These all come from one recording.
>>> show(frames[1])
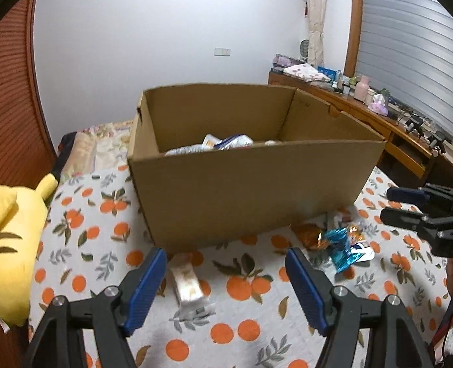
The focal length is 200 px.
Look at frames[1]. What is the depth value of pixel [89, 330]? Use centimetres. 11.9 cm.
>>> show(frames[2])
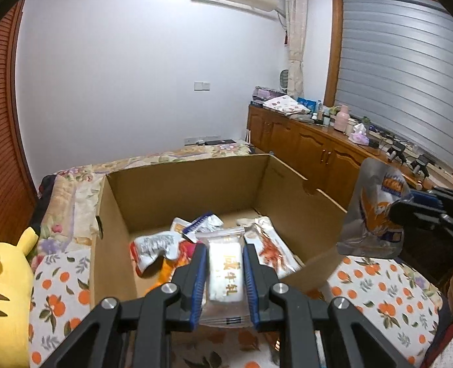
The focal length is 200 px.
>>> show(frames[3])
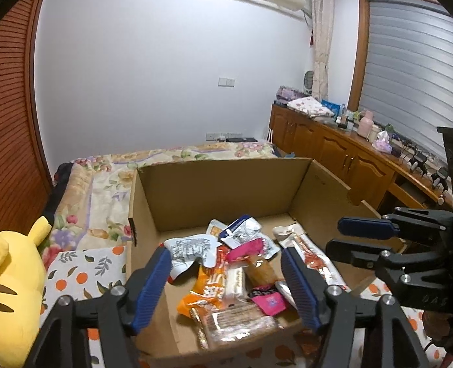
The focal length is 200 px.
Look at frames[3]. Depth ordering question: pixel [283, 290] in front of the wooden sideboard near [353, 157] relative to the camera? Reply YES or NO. YES.
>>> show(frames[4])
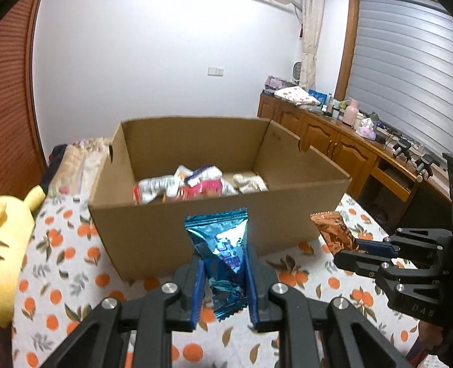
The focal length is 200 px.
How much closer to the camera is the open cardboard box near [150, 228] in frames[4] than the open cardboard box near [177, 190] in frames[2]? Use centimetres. 17.7 cm.
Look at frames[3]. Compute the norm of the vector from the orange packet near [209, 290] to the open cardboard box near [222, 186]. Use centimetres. 16.1 cm.
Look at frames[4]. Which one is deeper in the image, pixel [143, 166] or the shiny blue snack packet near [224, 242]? Pixel [143, 166].
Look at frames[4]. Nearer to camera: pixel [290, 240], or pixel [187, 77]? Pixel [290, 240].
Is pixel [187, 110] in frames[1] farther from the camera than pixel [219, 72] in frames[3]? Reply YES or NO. NO.
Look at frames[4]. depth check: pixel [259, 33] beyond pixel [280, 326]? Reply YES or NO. YES.
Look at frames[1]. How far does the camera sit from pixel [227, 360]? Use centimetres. 11.9 cm.
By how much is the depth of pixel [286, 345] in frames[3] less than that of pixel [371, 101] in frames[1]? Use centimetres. 98.7 cm.
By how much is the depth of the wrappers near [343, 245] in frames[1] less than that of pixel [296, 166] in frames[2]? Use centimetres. 158.5 cm.
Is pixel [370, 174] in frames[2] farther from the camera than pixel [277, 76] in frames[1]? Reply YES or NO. NO.
